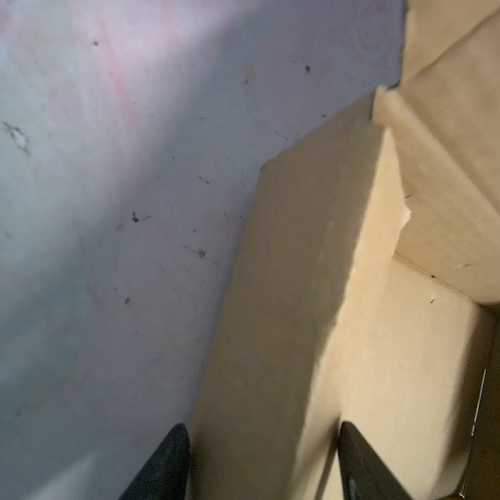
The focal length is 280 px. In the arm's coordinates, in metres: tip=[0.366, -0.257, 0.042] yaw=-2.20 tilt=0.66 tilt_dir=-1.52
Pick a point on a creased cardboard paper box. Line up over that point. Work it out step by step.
Creased cardboard paper box: at (469, 205)
Spot straight below the gripper: (257, 435)
Offset right in the picture ≈ 0.069 m
Offset up in the picture ≈ 0.072 m
Picture right, in the arm's axes = (cos(yaw), sin(yaw)) = (cos(-2.20), sin(-2.20)) = (-0.589, -0.808)
Picture up, in the arm's axes = (-sin(yaw), cos(yaw)) = (0.808, -0.589)
Move = offset right × picture right + offset up × picture up = 0.069 × (-0.589, -0.808) + 0.072 × (0.808, -0.589) = (0.018, -0.098) m
Target = tip + move = (0.366, -0.257) + (0.018, -0.098) = (0.384, -0.355) m
Distance to move = √(0.018² + (-0.098)²) = 0.100 m
Lined up to begin with (within 0.02 m)? 0.100 ≥ 0.02, so no
